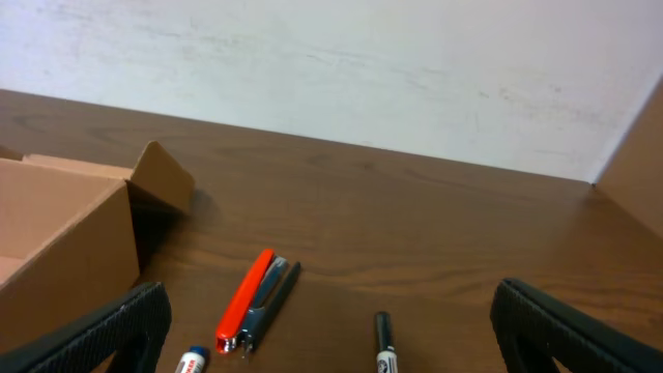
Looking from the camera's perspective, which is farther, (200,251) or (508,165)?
(508,165)

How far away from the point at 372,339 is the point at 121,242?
216 millimetres

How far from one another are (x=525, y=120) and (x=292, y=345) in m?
0.560

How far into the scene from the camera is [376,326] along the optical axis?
285 millimetres

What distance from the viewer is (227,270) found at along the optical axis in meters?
0.319

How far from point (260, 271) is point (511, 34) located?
518mm

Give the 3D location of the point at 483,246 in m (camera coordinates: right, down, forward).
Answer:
(0.195, 0.077, 0.421)

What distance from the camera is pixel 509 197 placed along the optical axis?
54.7 cm

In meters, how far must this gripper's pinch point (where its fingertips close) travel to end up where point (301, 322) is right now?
0.207

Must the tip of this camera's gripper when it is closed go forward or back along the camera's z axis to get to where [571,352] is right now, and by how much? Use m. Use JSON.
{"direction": "back", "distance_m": 0.029}

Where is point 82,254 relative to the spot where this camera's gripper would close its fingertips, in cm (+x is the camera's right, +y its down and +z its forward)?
(-15.8, 1.0, 11.9)

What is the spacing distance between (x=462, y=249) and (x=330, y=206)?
0.171 m

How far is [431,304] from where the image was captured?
0.324 metres

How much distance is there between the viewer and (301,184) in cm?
47.6

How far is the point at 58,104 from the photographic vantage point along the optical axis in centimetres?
56.4

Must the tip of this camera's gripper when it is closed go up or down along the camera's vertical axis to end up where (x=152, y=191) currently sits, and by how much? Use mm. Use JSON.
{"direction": "up", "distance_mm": 29}

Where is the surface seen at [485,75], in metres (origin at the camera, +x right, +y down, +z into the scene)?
(0.261, -0.183, 0.556)

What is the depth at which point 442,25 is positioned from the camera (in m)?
0.517

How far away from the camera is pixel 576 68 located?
1.804 ft

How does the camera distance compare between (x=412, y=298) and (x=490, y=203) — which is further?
(x=490, y=203)

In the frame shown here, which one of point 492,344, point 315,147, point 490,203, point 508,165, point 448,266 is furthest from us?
point 508,165

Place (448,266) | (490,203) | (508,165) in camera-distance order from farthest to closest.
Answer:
(508,165), (490,203), (448,266)

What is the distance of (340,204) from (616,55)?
51.9 cm

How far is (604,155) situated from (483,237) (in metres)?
0.396

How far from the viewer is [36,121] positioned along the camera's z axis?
503mm

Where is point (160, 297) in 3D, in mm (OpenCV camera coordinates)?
(-47, 31, 92)
